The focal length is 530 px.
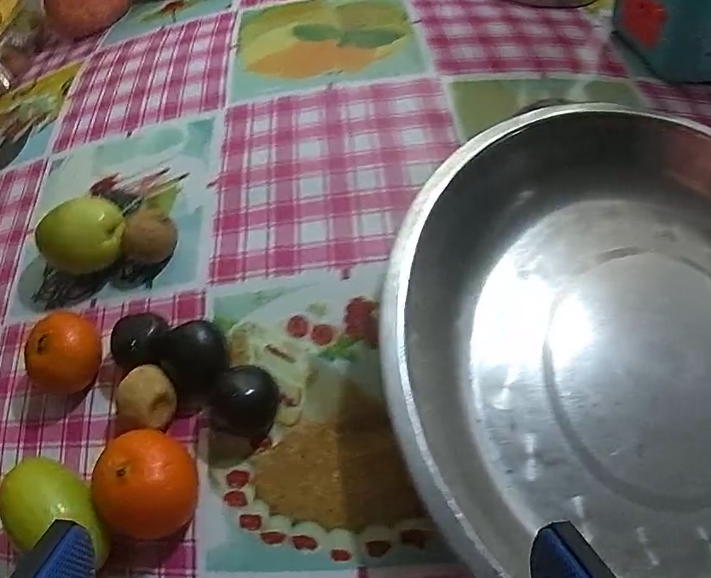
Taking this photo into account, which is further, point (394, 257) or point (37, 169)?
point (37, 169)

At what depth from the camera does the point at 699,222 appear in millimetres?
215

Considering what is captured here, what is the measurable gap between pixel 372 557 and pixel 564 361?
0.339 ft

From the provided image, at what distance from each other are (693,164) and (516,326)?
13.0 cm

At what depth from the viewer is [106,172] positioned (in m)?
0.279

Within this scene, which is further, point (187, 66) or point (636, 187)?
point (187, 66)

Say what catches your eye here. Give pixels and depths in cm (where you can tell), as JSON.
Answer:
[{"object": "green apple", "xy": [38, 499], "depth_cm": 15.0}, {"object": "teal box", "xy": [686, 3]}, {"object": "empty steel bowl", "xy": [635, 344], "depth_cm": 19.1}]

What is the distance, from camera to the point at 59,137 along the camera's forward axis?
30.5cm

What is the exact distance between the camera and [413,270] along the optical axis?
0.182m

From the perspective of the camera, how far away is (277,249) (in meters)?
0.232

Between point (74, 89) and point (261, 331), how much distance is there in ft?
0.880

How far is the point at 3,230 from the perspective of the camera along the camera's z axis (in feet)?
0.893

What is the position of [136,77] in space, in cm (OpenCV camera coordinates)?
(-14.6, -15.3, 32.1)

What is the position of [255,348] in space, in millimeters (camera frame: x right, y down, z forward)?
(-41, 24, 209)

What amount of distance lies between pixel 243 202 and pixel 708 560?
256 millimetres

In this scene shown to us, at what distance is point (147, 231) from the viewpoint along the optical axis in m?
0.222

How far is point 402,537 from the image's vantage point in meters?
0.165

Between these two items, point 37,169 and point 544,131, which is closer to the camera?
point 544,131
